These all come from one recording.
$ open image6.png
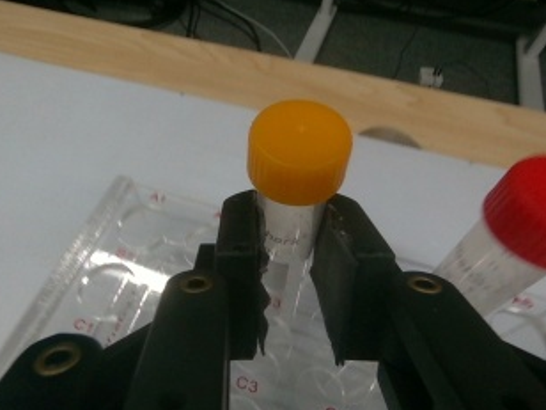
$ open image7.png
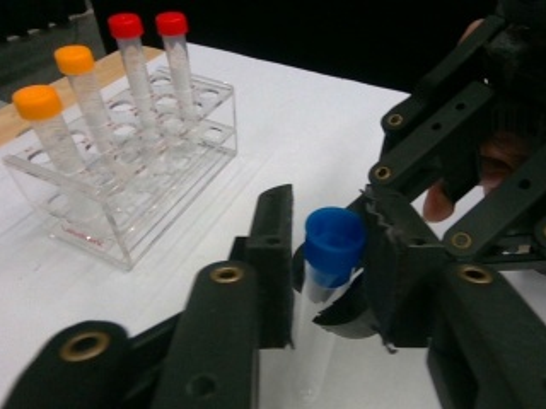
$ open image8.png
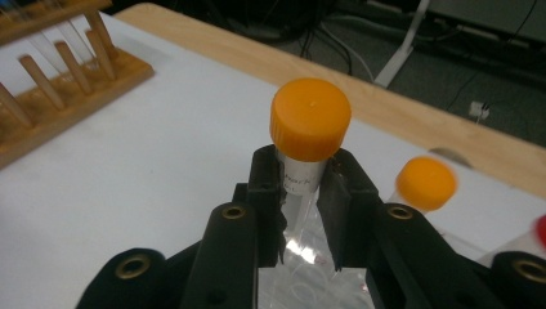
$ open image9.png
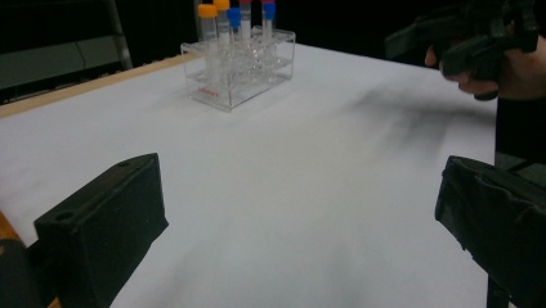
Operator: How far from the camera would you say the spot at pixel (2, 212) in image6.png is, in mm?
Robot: 205
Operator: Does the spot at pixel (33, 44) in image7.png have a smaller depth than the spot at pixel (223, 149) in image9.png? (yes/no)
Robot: No
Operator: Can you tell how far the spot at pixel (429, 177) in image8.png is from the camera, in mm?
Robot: 111
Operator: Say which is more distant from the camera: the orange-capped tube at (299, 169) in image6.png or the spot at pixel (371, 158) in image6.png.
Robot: spot at pixel (371, 158) in image6.png
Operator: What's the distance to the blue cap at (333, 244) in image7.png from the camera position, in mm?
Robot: 99
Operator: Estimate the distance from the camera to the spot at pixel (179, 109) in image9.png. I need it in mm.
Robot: 369
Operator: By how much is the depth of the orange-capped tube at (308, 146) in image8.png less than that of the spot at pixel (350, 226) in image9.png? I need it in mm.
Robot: 145
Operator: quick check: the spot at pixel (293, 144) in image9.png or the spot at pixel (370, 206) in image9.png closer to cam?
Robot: spot at pixel (370, 206) in image9.png
